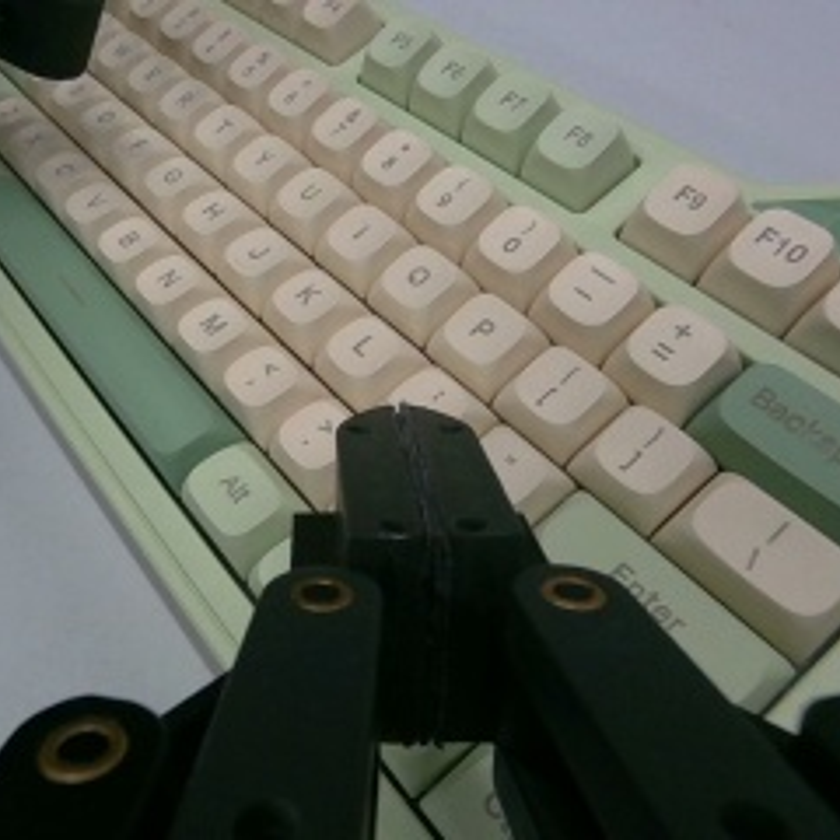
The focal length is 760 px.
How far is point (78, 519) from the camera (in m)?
0.177
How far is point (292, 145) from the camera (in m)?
0.192
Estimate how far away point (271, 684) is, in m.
0.058
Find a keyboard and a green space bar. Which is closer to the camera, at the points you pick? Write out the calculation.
Keyboard: pixel (302, 222), depth ≈ 17.3 cm
Green space bar: pixel (180, 428), depth ≈ 15.2 cm
Compare the depths: 15.2 < 17.3
Closer: green space bar
